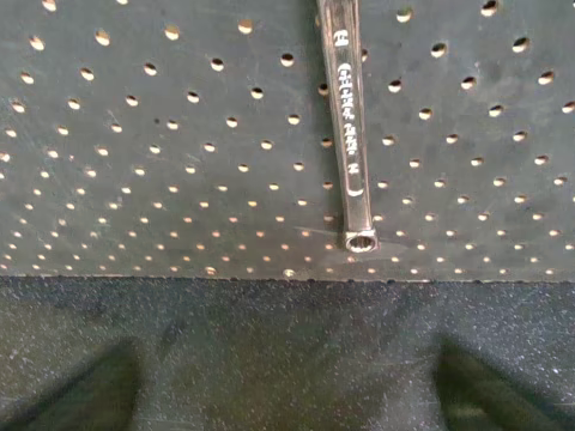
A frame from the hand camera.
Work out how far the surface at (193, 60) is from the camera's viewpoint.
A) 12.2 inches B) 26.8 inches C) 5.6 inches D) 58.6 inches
C
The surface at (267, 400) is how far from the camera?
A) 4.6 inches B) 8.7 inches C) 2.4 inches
B
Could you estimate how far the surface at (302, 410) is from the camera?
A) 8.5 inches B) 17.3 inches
A
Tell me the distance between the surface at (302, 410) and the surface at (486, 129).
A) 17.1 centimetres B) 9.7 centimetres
A
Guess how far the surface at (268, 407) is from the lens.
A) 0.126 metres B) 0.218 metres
B
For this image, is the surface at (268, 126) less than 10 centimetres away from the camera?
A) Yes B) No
B
